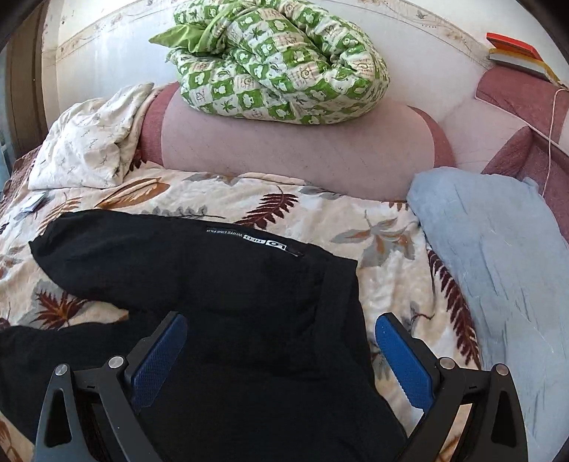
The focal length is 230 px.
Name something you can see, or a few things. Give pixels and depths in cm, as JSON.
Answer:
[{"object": "pink padded headboard", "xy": [295, 154], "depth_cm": 44.6}, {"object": "pants", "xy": [228, 288], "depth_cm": 23.7}]

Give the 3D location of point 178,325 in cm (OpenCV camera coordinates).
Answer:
(-5.0, 4.4, 9.3)

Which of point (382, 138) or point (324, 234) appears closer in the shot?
point (324, 234)

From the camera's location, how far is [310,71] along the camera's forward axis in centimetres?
27.7

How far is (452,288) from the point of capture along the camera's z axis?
0.768 ft

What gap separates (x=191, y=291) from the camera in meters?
0.23

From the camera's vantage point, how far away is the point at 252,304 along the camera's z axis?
22.5 cm

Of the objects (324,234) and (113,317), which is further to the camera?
(324,234)

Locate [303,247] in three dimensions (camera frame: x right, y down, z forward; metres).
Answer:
(0.026, 0.022, 0.301)

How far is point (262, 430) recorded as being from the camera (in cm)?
13.1

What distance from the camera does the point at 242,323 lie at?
0.680ft

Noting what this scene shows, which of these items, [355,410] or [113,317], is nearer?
[355,410]

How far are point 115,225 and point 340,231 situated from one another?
0.37 metres

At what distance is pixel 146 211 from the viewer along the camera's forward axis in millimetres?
344

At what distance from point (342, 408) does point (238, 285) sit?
0.540 ft

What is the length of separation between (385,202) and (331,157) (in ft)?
0.50

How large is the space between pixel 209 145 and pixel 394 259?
1.373 ft

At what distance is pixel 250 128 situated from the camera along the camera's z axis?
0.43 meters
